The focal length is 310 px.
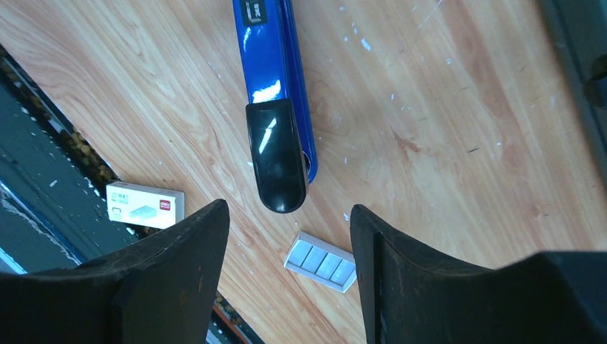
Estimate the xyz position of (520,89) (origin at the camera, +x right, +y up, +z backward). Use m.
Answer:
(0.143, 0.053, -0.198)

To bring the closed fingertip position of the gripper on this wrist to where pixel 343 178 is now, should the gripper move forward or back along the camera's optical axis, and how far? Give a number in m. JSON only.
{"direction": "forward", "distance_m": 0.080}

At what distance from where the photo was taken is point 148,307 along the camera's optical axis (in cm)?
7.2

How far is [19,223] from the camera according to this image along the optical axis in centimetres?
26.0

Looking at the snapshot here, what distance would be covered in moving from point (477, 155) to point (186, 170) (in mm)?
214

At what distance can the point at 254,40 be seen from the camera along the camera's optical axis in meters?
0.158

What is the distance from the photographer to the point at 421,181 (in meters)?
0.226

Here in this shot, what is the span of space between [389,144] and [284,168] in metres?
0.088

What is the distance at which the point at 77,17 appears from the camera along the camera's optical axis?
7.99 inches

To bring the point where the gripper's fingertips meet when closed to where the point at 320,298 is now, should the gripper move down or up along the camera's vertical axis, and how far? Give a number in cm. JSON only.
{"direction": "down", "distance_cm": 9.5}

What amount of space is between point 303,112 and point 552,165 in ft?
0.588

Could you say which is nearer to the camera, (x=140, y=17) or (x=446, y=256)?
(x=446, y=256)

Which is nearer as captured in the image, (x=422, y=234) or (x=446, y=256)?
(x=446, y=256)

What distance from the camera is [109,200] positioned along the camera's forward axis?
0.233 meters

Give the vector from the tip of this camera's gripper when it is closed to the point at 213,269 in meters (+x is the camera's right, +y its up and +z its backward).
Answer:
(-0.029, -0.022, 0.025)

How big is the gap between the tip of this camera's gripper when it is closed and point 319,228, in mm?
103

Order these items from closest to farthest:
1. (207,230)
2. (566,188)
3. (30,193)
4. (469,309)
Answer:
1. (469,309)
2. (207,230)
3. (566,188)
4. (30,193)

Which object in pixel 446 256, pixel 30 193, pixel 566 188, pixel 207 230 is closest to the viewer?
pixel 446 256

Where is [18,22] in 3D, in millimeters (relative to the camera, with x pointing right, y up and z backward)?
(-191, 100, -207)

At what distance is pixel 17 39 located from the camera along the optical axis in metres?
0.211

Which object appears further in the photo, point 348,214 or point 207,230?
point 348,214

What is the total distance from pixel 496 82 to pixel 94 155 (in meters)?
0.308

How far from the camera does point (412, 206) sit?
233mm

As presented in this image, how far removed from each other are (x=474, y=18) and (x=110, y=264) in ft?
0.727

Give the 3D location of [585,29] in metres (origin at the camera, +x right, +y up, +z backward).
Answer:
(0.145, 0.071, -0.155)

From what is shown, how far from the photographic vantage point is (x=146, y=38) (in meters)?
0.204

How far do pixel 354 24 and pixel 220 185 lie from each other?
0.149 meters
